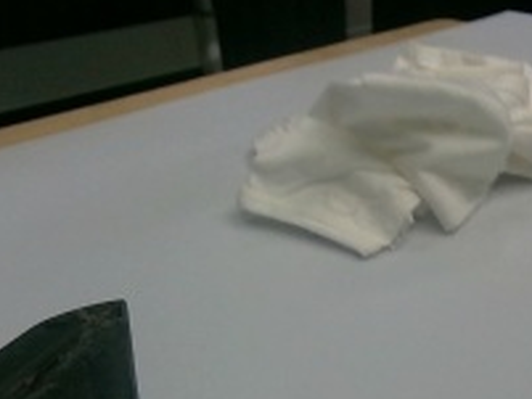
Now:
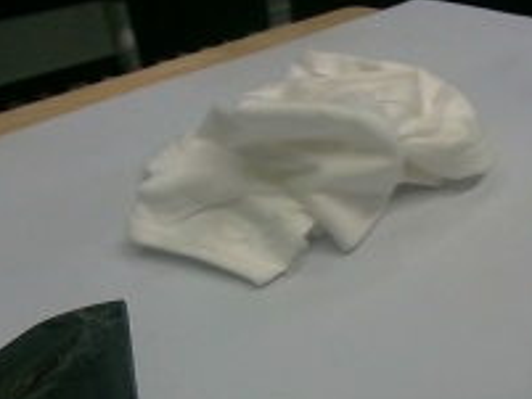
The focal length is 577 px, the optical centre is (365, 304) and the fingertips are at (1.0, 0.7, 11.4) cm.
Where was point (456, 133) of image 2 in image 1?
out of view
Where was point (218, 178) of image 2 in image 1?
[329, 153]
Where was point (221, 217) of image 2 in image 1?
[329, 192]
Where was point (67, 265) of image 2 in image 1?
[179, 229]
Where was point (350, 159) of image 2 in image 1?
[460, 140]
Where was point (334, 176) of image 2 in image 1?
[443, 155]
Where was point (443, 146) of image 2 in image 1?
out of view
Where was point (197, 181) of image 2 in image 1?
[308, 155]
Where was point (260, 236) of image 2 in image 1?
[367, 211]
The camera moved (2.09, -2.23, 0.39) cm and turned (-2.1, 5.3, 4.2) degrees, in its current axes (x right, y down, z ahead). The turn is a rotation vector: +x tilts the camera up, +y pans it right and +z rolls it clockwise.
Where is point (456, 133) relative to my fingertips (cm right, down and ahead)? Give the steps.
Match in image 1: out of view, so can't triangulate
Estimated depth: about 30.4 cm
Right of the camera = (x - centre x) * depth / focal length = (456 - 365) * 30.4 / 577 = 4.8 cm
Down from the camera = (y - centre y) * depth / focal length = (133 - 304) * 30.4 / 577 = -9.0 cm
From the fingertips = (right, down, depth) - fingertips = (4.8, -9.0, 30.4) - (1.0, 0.7, 11.4) = (3.8, -9.7, 19.0) cm
Between the fingers? no
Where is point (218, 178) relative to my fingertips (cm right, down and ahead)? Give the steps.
Match in image 1: (329, 153)
Lens distortion: small
Corrected for the turn = (329, 153) rotated by (2.1, -5.3, -4.2) degrees = (262, 133)
Disparity in y = 133 - 178 = -45 px
Pixels from centre = 133 - 304 = -171 px
Depth = (focal length * move down - pixels from centre * move ahead) / disparity = (577 * (-2.23) - (-171) * 0.39) / (-45) = (-1286.71 - (-66.69)) / (-45) = -1220.02 / (-45) = 27.1 cm
Right of the camera = (x - centre x) * depth / focal length = (218 - 365) * 27.1 / 577 = -6.9 cm
Down from the camera = (y - centre y) * depth / focal length = (178 - 304) * 27.1 / 577 = -5.9 cm
From the fingertips = (right, down, depth) - fingertips = (-6.9, -5.9, 27.1) - (1.0, 0.7, 11.4) = (-7.9, -6.6, 15.7) cm
Between the fingers? no
